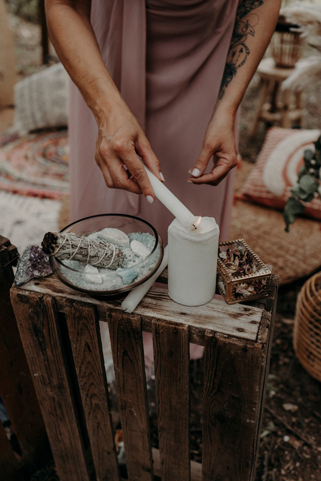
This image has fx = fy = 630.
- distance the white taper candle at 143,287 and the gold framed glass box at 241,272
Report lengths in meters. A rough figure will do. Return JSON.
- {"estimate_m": 0.16}
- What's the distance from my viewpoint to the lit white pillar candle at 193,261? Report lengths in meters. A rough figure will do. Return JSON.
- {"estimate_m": 0.98}
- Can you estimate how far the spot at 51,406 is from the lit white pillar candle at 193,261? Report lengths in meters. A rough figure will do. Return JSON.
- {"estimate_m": 0.43}
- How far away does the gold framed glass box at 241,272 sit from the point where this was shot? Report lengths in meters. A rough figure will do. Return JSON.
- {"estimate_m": 1.03}
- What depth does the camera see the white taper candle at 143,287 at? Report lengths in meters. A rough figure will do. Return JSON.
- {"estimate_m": 1.03}
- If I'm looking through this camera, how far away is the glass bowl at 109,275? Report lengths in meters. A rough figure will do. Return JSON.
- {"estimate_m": 0.98}
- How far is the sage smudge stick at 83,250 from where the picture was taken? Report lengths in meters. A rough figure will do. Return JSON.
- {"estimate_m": 0.98}
